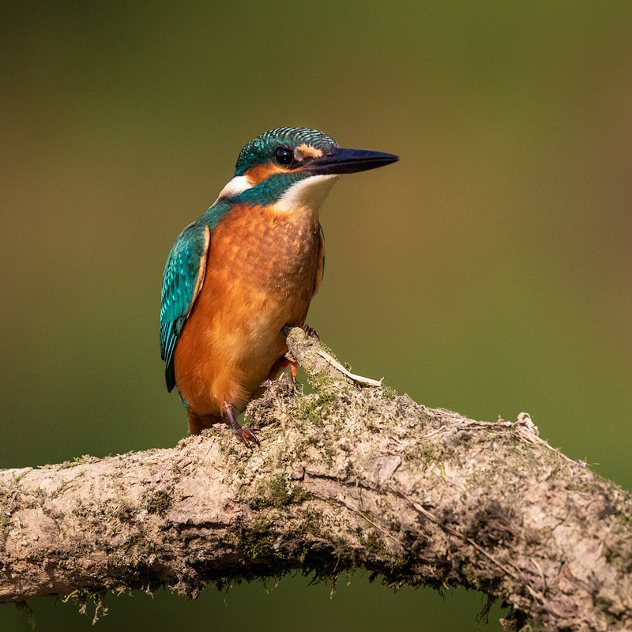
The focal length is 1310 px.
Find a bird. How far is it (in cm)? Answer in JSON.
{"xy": [248, 272], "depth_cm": 47.8}
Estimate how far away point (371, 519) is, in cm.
39.2
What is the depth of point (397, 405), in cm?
40.8
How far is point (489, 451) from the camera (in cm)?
38.8
